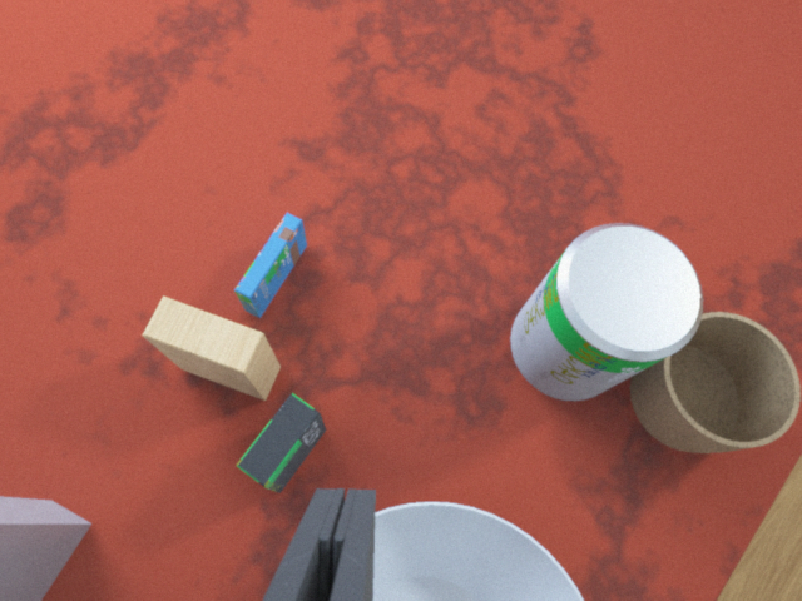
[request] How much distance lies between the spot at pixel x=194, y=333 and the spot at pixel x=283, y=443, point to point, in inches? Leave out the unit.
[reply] 2.9
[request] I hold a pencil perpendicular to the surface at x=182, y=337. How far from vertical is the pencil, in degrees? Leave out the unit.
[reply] 0
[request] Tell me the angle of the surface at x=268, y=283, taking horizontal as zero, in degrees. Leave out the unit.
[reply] 89
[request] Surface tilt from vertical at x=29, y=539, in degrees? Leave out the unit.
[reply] 0
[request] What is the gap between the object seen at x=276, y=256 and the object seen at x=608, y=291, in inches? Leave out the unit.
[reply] 5.9
